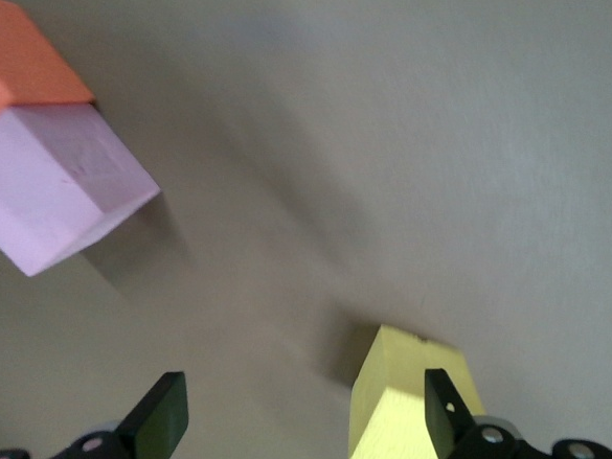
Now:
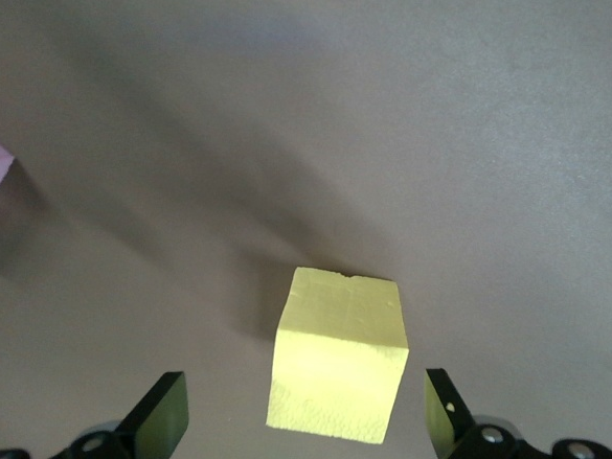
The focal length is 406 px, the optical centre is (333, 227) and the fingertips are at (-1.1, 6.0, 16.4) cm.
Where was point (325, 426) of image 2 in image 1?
out of view
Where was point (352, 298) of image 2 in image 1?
[431, 362]
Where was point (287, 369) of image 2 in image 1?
[381, 420]
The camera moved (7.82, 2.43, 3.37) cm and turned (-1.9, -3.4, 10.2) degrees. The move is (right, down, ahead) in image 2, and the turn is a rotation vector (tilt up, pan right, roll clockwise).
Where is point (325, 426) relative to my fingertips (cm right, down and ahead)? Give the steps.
In image 1: out of view, so can't triangulate
Depth by eye ≈ 19.7 cm
Right of the camera = (x - centre x) × depth / focal length = (325 - 333) × 19.7 / 406 = -0.4 cm
Down from the camera = (y - centre y) × depth / focal length = (426 - 227) × 19.7 / 406 = 9.7 cm
Offset = (right, down, depth) - fingertips = (-0.4, 9.7, 19.7) - (-1.1, 6.0, 16.4) = (0.7, 3.7, 3.3) cm
Is that point where the fingertips would close? no
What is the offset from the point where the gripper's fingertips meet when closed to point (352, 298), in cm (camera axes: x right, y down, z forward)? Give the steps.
In image 1: (431, 362)
Lens distortion: small
With the camera's turn undone = (431, 362) rotated by (1.9, 3.4, -10.2) degrees = (477, 328)
Shift in x = 477 - 352 = 125 px
Pixels from centre = 477 - 333 = 144 px
Depth = (focal length × move right - pixels from centre × move ahead) / shift = (406 × 7.82 - 144 × 3.37) / 125 = (3174.92 - 485.28) / 125 = 2689.64 / 125 = 21.5 cm
Right of the camera = (x - centre x) × depth / focal length = (352 - 333) × 21.5 / 406 = 1.0 cm
Down from the camera = (y - centre y) × depth / focal length = (298 - 227) × 21.5 / 406 = 3.8 cm
Offset = (right, down, depth) - fingertips = (1.0, 3.8, 21.5) - (-1.1, 6.0, 16.4) = (2.1, -2.2, 5.1) cm
Is that point where the fingertips would close? no
